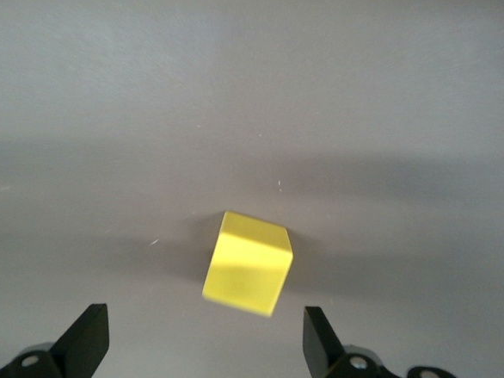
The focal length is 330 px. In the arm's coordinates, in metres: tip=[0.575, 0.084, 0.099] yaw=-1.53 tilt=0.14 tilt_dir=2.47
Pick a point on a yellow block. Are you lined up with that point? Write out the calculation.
Yellow block: pixel (248, 263)
Where the gripper would land: (221, 264)
Error right in the image ≈ 0.017 m
Error up in the image ≈ 0.000 m
Image right, in the arm's axes = (cos(yaw), sin(yaw)) = (cos(-1.53), sin(-1.53)) = (0.041, -0.999)
Image up, in the arm's axes = (-sin(yaw), cos(yaw)) = (0.999, 0.041)
Move = error right × image right + error up × image up = 0.017 × (0.041, -0.999) + 0.000 × (0.999, 0.041) = (0.001, -0.017) m
Target = tip + move = (0.575, 0.084) + (0.001, -0.017) = (0.576, 0.067) m
Length of the move = √(0.001² + (-0.017)²) = 0.017 m
Lined up (within 0.02 m)? 0.017 < 0.02, so yes
